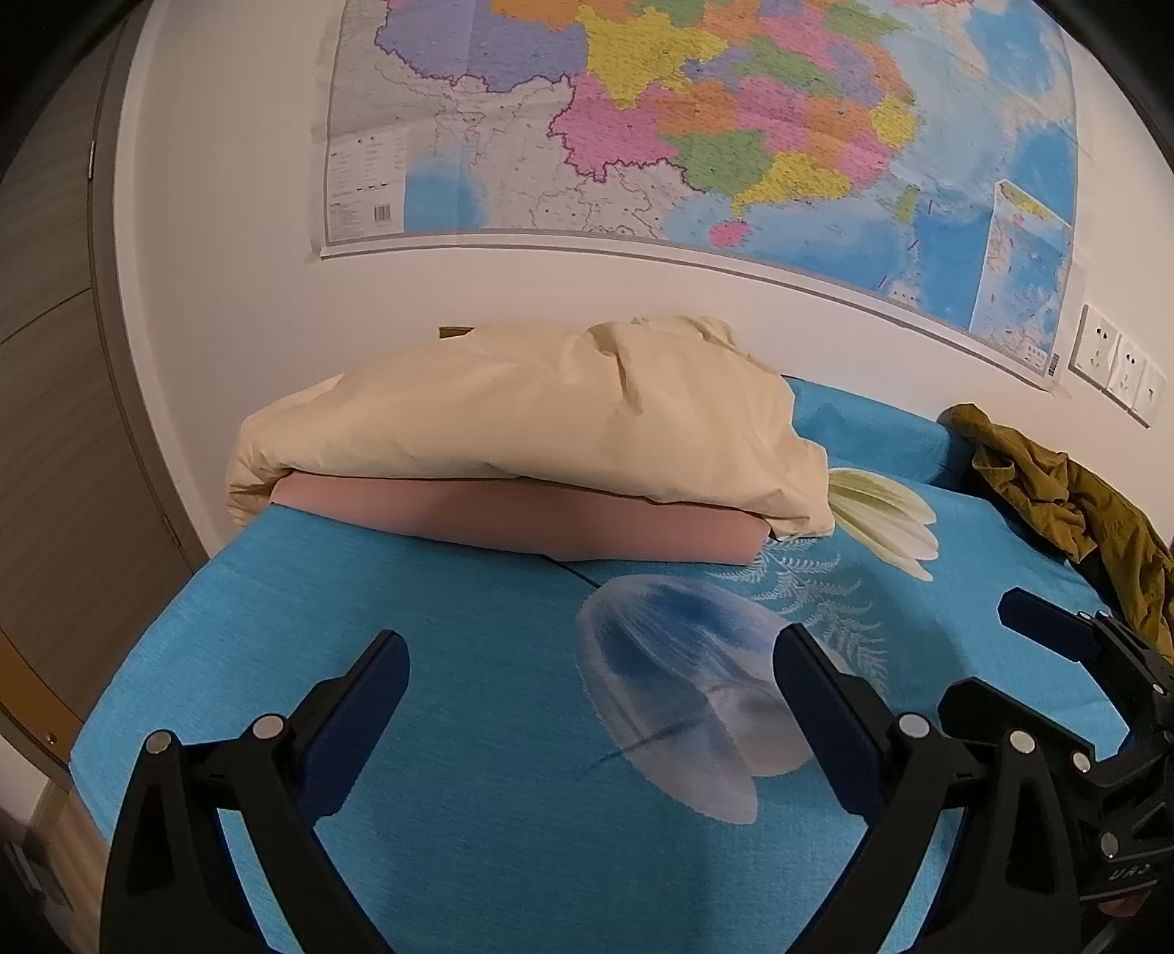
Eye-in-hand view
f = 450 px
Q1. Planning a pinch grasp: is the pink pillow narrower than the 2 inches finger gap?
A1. Yes.

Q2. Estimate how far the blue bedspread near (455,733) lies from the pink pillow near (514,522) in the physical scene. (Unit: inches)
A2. 4.6 inches.

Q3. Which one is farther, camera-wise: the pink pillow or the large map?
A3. The large map.

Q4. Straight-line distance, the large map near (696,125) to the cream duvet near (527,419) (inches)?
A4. 13.0 inches.

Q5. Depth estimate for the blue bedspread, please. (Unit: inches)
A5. 6.6 inches.

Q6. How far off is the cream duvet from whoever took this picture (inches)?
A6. 9.4 inches.

